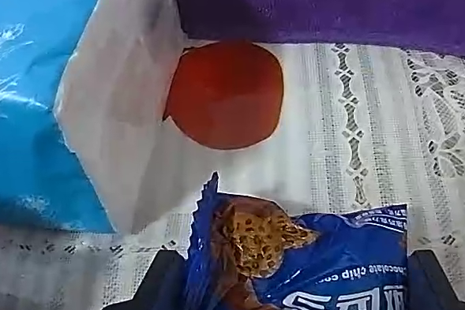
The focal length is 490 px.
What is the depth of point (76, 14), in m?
0.11
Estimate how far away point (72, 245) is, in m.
0.13
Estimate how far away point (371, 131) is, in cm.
15.6
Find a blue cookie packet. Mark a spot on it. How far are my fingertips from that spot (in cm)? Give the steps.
Where the fingertips would meet: at (299, 271), depth ~ 12.9 cm
Blue cookie packet: at (305, 293), depth ~ 10.5 cm
Ahead = object depth - fingertip depth = 10.5 - 12.9 = -2.4 cm
Right of the fingertips ~ 0.1 cm
Down from the fingertips ~ -0.2 cm
Total distance = sqrt(ahead**2 + right**2 + down**2) = sqrt((-2.4)**2 + 0.1**2 + (-0.2)**2) = 2.4 cm
